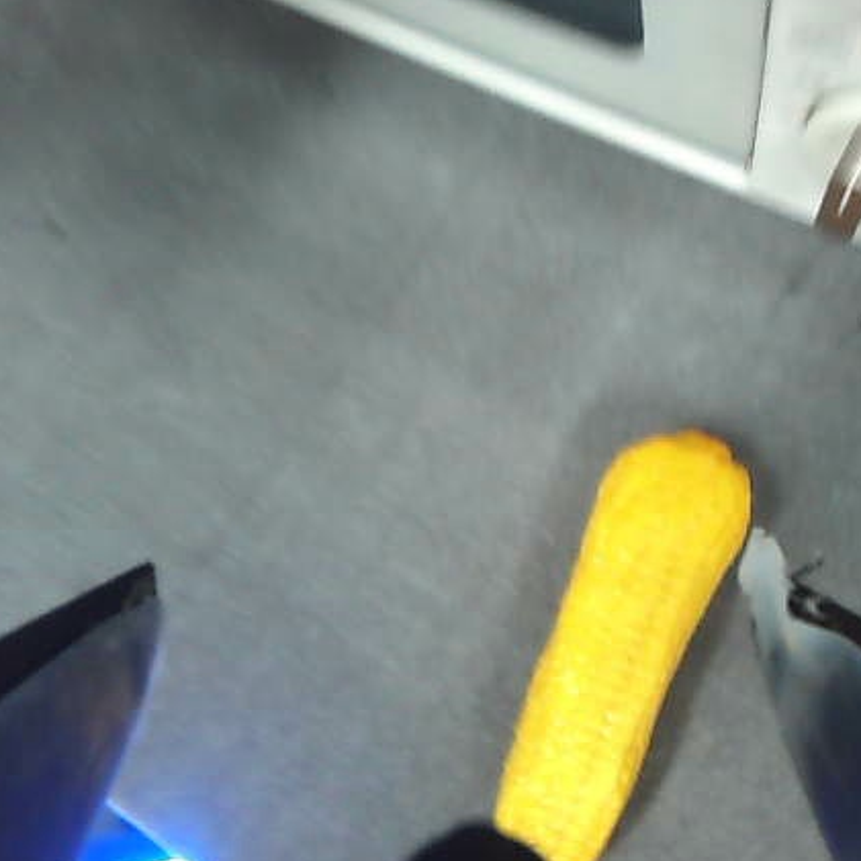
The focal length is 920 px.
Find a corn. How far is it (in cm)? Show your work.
Position in the image: (632, 641)
Endpoints: (536, 852), (703, 435)
Span in pixels = sqrt((703 - 536)^2 + (852 - 435)^2) = 449 px
Actual span ≈ 13.0 cm
Depth = focal length * actual span / span in pixels = 920 * 13.0 / 449 = 26.6 cm
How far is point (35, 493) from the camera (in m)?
0.337
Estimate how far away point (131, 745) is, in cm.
30.7
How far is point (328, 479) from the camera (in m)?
0.316
